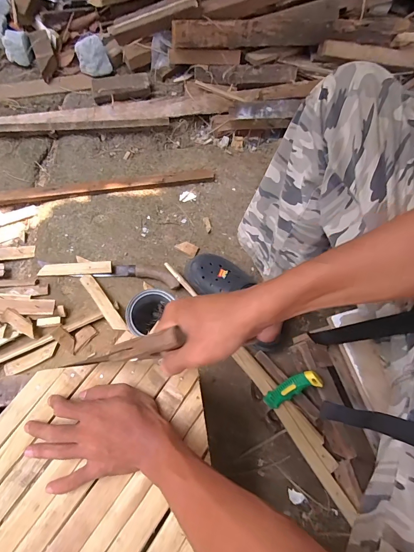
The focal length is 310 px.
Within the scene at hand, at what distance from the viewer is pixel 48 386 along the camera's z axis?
1.299 feet

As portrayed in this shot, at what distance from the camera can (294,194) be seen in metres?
0.53

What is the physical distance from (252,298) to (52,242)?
66.1 cm

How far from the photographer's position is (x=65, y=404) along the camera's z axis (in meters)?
0.35

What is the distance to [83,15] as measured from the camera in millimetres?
947

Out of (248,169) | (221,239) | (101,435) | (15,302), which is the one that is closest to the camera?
(101,435)

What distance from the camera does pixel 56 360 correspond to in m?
0.67

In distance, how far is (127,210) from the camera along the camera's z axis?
82.7 cm

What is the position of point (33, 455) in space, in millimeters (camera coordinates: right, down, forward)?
(-215, 221, 358)

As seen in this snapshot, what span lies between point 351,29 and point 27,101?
102.4 cm

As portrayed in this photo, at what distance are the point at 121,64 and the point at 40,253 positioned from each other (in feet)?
2.17

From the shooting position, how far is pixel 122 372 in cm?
41.7

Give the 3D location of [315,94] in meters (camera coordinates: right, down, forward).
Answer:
(0.150, -0.259, 0.469)

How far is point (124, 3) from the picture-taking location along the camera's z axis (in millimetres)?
935

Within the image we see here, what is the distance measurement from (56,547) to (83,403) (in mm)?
161

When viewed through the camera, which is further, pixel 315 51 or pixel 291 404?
pixel 315 51

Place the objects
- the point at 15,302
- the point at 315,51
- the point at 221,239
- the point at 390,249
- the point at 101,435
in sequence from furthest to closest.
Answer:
1. the point at 315,51
2. the point at 221,239
3. the point at 15,302
4. the point at 101,435
5. the point at 390,249

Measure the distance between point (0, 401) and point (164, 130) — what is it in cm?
82.5

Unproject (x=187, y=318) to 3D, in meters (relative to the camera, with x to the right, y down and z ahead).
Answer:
(-0.021, 0.041, 0.294)

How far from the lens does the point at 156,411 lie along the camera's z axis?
38.1cm

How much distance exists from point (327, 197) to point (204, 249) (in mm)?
393

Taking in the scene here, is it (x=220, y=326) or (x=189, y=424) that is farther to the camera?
(x=189, y=424)

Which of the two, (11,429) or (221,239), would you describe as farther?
(221,239)
